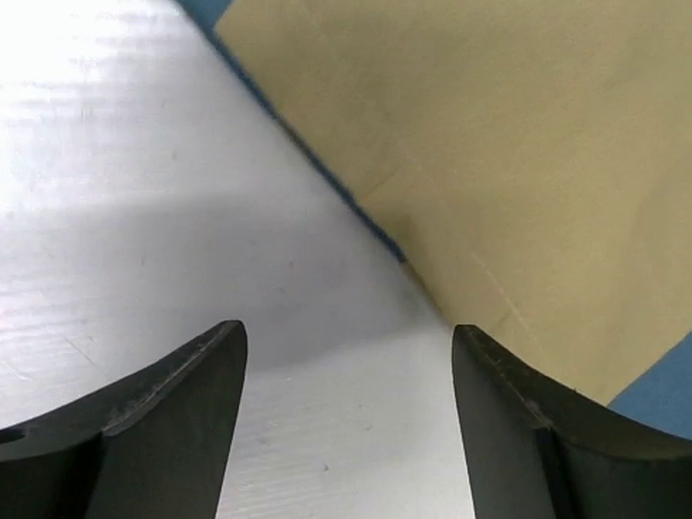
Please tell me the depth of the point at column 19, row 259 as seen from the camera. Depth: 14.8 centimetres.
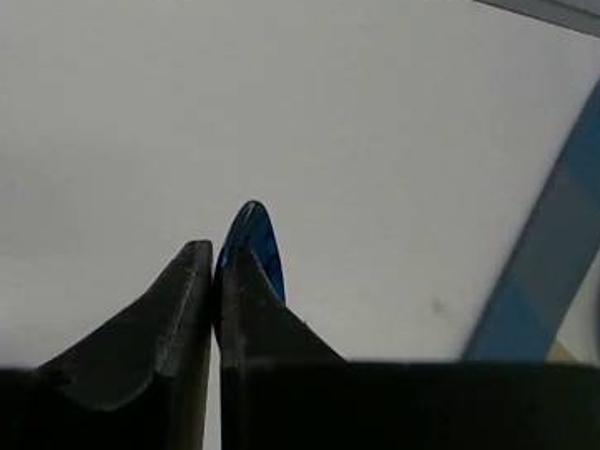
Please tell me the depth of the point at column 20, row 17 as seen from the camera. Depth: 31.1 centimetres.
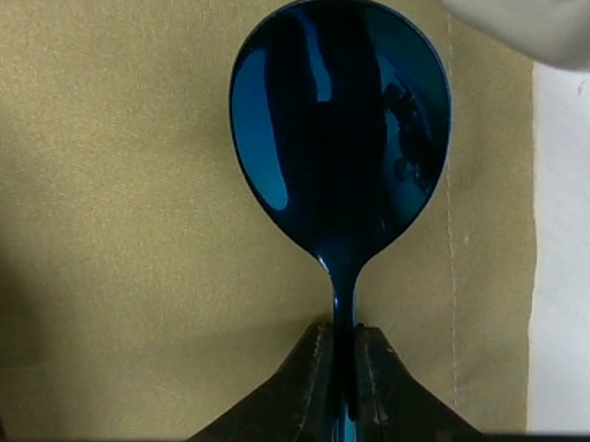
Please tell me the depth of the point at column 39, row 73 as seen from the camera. Depth: 12.1 centimetres.
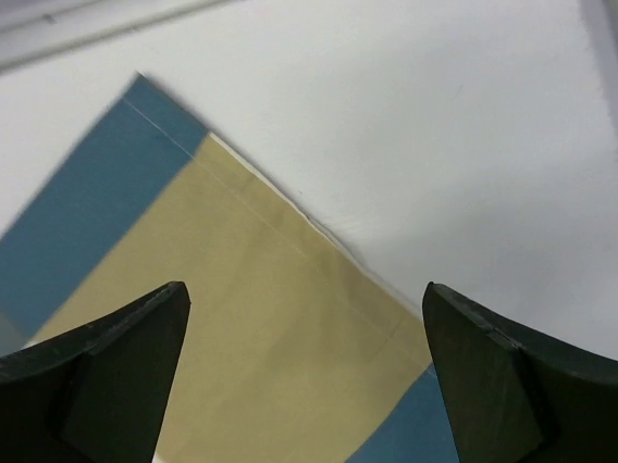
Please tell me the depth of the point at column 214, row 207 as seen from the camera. Depth: 26.9 centimetres.
